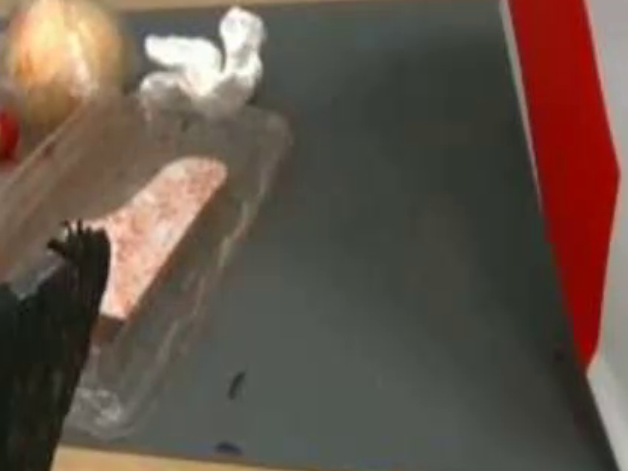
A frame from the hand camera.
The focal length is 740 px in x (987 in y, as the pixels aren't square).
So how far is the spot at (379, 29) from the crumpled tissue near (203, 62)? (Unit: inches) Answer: 5.7 inches
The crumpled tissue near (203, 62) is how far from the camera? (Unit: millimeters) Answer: 471 millimeters
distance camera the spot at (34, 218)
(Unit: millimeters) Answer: 391 millimeters
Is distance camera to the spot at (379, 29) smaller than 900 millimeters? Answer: Yes
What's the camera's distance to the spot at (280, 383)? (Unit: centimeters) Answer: 30.3 centimeters
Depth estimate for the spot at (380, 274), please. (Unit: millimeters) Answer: 342 millimeters
